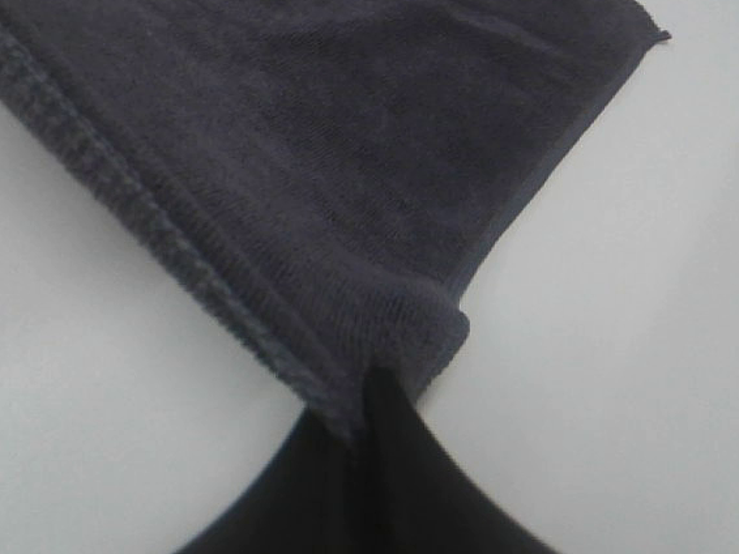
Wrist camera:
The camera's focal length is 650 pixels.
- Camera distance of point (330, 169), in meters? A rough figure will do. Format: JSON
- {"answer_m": 0.22}
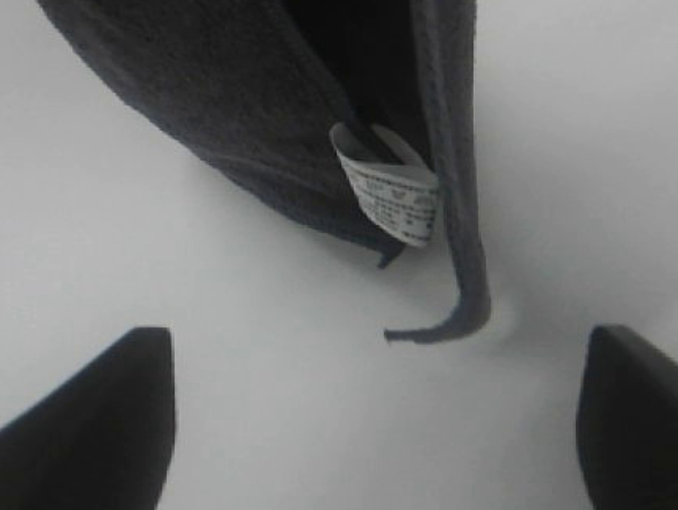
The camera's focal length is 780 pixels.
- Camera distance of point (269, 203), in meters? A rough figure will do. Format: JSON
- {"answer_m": 0.24}
